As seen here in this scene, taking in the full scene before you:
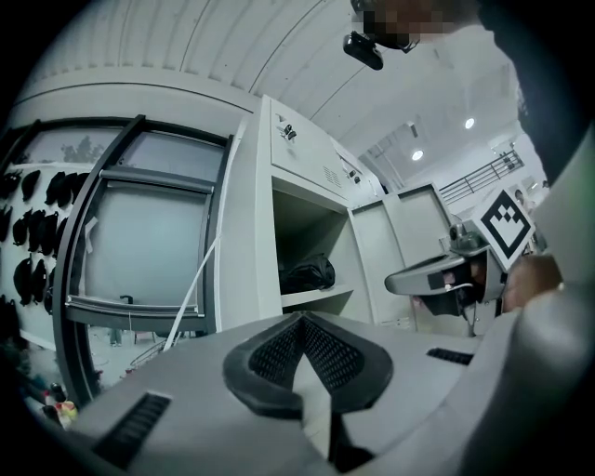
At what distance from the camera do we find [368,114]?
1.225 metres

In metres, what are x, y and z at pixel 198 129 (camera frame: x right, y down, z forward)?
(-0.941, -1.020, 0.951)

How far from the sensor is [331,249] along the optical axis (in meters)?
0.451

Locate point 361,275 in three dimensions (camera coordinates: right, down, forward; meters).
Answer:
(0.169, 0.102, 0.354)

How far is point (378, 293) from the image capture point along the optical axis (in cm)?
30.6

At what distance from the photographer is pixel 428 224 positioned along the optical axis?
276 mm

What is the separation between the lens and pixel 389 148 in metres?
3.970

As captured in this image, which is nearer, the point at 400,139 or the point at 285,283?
the point at 285,283

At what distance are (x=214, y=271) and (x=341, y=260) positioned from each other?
668mm

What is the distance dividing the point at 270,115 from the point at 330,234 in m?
0.420

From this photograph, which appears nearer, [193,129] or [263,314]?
[263,314]

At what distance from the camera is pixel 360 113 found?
49.17 inches

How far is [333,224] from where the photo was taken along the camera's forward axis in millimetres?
455

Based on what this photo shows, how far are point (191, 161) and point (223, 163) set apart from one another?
12.05 inches

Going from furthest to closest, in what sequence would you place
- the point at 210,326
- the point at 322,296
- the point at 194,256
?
the point at 194,256 > the point at 210,326 > the point at 322,296

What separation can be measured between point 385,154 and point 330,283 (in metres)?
5.901

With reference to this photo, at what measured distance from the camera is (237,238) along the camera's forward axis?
26.1 centimetres

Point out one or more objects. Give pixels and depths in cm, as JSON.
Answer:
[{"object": "umbrella", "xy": [307, 274], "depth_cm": 29.6}]
